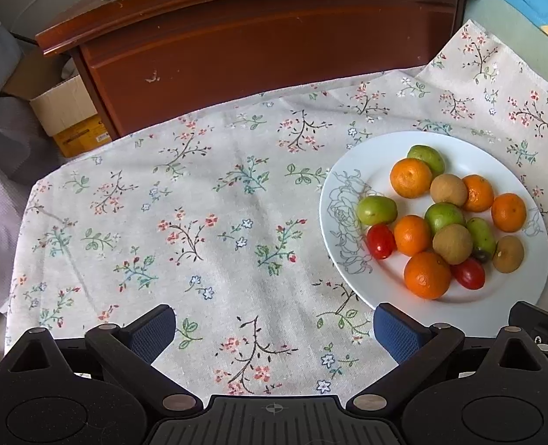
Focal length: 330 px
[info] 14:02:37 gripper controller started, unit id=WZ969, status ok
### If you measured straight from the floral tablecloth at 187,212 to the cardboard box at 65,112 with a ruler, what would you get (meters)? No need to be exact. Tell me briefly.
Approximately 0.31 m.

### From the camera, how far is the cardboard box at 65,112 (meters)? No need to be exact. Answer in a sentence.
It's about 0.40 m away.

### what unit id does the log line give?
WZ969

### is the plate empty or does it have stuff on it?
it has fruit piled on it

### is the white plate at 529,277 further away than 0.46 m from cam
no

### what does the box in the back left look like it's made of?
it looks like it's made of cardboard.

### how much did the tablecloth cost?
i can't tell what the tablecloth cost from a photo.

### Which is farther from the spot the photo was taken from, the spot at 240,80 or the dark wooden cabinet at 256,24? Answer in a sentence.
The spot at 240,80 sits farther back.

